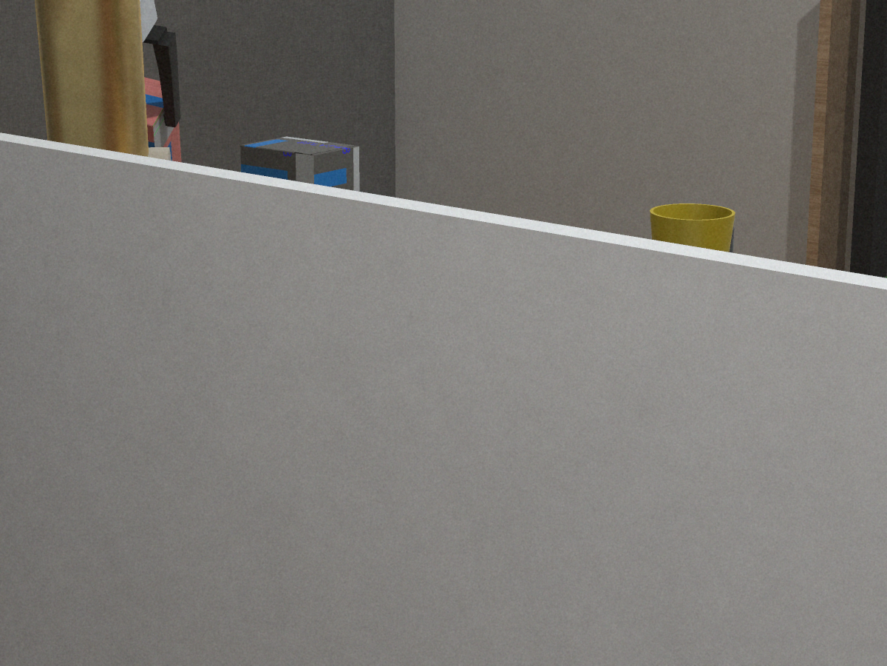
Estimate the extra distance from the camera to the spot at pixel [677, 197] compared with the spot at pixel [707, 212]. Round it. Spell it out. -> Three hundred nineteen centimetres.
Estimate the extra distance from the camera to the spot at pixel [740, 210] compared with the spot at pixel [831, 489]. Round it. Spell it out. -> Three hundred ninety-seven centimetres.
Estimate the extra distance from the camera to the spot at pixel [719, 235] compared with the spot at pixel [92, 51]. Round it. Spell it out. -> Thirty-six centimetres.
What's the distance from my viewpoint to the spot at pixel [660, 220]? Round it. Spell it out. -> One hundred seventy centimetres.
